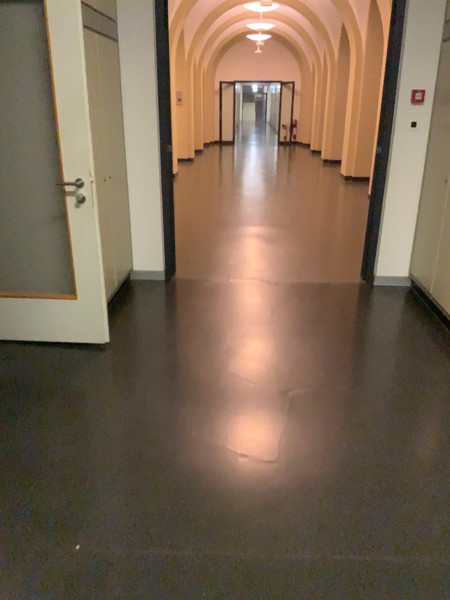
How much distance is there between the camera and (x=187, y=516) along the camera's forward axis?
185cm

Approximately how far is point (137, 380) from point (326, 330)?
133 centimetres

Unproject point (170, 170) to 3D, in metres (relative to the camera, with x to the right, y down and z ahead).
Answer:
(-0.44, -1.04, 4.04)

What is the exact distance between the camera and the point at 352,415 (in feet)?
8.06

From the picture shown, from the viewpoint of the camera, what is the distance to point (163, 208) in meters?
4.14

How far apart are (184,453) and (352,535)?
0.76m

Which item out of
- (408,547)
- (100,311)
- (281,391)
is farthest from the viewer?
(100,311)

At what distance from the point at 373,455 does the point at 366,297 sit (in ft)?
6.31

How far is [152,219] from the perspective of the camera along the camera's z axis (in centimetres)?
416

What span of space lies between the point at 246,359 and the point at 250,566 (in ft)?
4.70

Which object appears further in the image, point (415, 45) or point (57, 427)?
point (415, 45)

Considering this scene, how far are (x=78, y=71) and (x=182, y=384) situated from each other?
1698 mm

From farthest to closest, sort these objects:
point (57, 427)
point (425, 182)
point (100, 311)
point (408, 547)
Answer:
point (425, 182) > point (100, 311) > point (57, 427) > point (408, 547)

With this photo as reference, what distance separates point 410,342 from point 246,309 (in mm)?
1156

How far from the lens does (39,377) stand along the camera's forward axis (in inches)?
109

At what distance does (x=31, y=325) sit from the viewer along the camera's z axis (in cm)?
311

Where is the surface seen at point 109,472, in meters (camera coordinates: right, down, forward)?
(-0.47, 0.70, 2.07)

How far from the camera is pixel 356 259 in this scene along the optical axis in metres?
4.75

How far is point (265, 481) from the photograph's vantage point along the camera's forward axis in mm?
2024

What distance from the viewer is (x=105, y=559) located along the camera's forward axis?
66.1 inches

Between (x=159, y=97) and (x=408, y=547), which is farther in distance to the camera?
(x=159, y=97)

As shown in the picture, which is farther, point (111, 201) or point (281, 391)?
point (111, 201)

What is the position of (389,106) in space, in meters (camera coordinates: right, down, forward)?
(1.25, -1.47, 3.81)
